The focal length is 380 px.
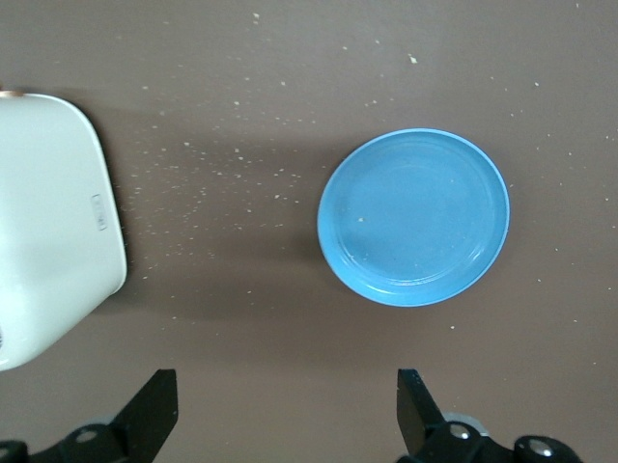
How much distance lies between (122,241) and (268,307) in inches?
7.44

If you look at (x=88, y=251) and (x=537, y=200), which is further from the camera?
(x=537, y=200)

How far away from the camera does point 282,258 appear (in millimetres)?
443

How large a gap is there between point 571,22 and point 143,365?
62.7cm

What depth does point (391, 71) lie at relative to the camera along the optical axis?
1.193 ft

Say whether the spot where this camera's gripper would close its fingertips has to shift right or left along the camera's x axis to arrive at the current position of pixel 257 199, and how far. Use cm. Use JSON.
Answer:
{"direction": "left", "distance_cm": 5.1}

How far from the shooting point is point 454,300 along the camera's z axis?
17.76 inches

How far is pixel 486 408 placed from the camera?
1.668 feet

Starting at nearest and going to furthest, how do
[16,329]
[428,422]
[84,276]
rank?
1. [428,422]
2. [16,329]
3. [84,276]

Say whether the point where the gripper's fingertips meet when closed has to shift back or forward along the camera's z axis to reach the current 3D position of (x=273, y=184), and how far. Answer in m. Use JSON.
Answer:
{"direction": "forward", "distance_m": 0.247}

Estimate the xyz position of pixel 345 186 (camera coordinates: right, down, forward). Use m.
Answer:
(0.035, -0.052, 0.394)

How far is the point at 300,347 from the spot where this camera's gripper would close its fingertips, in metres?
0.336

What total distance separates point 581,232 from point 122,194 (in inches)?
20.40

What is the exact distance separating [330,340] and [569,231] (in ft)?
0.999

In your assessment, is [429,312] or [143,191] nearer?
[143,191]

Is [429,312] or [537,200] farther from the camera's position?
[429,312]

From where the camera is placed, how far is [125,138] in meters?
0.401

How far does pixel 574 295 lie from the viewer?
1.441ft

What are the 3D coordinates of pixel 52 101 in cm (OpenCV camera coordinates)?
(-25.4, -13.1, 36.3)

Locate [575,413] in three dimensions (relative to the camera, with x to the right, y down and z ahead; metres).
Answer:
(0.357, 0.241, 0.502)

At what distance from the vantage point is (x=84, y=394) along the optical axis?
21.35 inches

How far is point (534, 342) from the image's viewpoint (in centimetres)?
46.6

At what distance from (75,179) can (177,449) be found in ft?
1.455

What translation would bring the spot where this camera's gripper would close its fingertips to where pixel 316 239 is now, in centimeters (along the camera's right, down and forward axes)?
(1.5, -5.8, 26.8)

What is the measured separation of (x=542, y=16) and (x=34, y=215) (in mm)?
477

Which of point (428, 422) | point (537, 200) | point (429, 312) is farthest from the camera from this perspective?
point (429, 312)

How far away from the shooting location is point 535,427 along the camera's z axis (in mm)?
516
